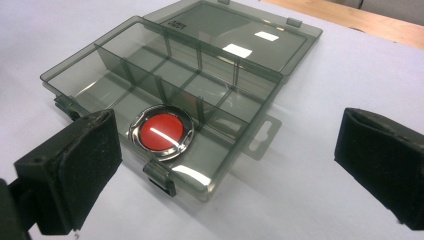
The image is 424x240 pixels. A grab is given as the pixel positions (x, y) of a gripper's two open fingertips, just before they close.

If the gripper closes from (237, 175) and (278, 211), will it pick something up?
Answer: No

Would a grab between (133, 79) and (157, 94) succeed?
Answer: No

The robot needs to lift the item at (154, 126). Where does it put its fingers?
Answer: [[129, 104], [178, 81]]

